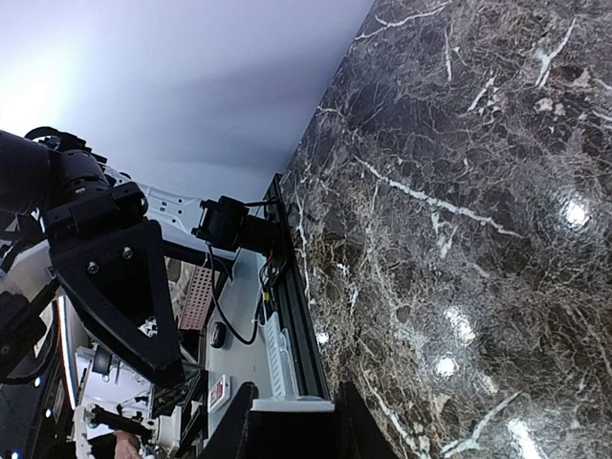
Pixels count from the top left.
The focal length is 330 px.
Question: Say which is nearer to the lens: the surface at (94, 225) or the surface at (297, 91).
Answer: surface at (94, 225)

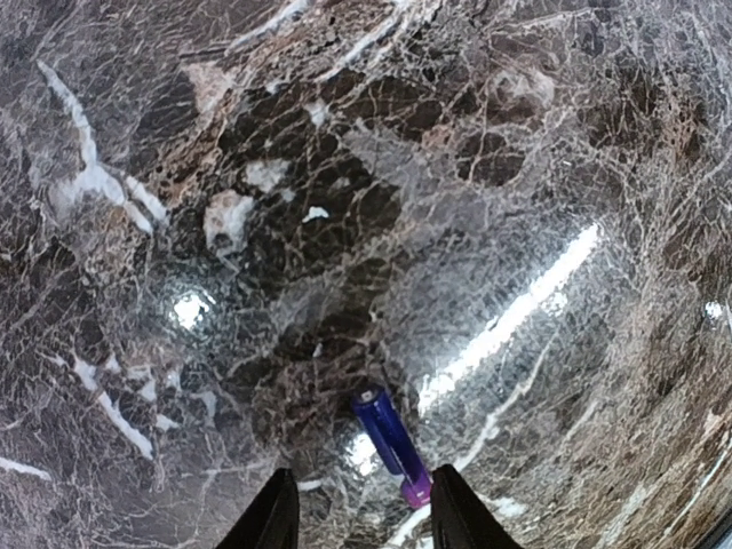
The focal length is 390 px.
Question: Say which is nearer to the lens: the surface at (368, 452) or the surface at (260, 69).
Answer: surface at (260, 69)

